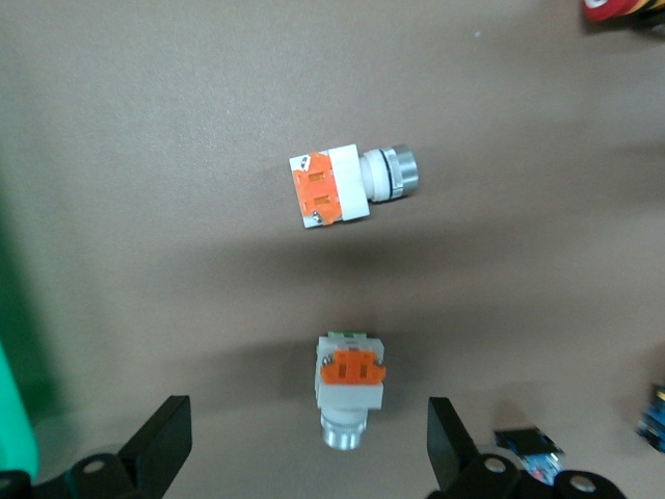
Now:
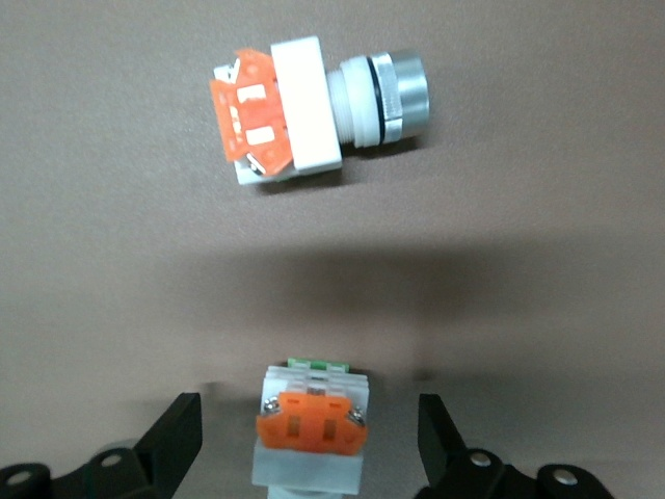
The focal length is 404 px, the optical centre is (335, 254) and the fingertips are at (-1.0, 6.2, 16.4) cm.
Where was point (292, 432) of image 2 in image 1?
[341, 374]
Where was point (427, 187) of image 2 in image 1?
[413, 219]
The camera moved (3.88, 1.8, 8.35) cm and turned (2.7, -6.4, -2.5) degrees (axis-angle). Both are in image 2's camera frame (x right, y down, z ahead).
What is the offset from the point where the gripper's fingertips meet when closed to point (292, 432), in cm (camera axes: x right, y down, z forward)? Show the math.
Match in image 1: (341, 374)
Lens distortion: small
With the camera's turn undone = (341, 374) rotated by (-2.7, 6.4, 2.5) degrees = (381, 397)
Disparity in x = 381 - 292 = 89 px
Pixels from centre = 381 - 335 = 46 px
Depth = (focal length * move right - pixels from centre * move ahead) / disparity = (404 * 3.88 - 46 * 8.35) / 89 = (1567.52 - 384.1) / 89 = 1183.42 / 89 = 13.3 cm
Right of the camera = (x - centre x) * depth / focal length = (292 - 335) * 13.3 / 404 = -1.4 cm
Down from the camera = (y - centre y) * depth / focal length = (432 - 254) * 13.3 / 404 = 5.9 cm
Offset = (right, down, depth) - fingertips = (-1.4, 5.9, 13.3) - (-1.0, 6.2, 16.4) = (-0.4, -0.3, -3.1) cm
Would the fingertips close on that exact spot? maybe
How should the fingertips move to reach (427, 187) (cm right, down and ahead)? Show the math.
Match in image 1: (413, 219)
Lens distortion: small
With the camera's turn undone = (413, 219) rotated by (-2.7, 6.4, 2.5) degrees = (462, 242)
Disparity in y = 242 - 187 = 55 px
Pixels from centre = 242 - 254 = -12 px
Depth = (focal length * move down - pixels from centre * move ahead) / disparity = (404 * 1.8 - (-12) * 8.35) / 55 = (727.2 - (-100.2)) / 55 = 827.4 / 55 = 15.0 cm
Right of the camera = (x - centre x) * depth / focal length = (427 - 335) * 15.0 / 404 = 3.4 cm
Down from the camera = (y - centre y) * depth / focal length = (187 - 254) * 15.0 / 404 = -2.5 cm
Offset = (right, down, depth) - fingertips = (3.4, -2.5, 15.0) - (-1.0, 6.2, 16.4) = (4.4, -8.7, -1.4) cm
Would the fingertips close on that exact spot? no
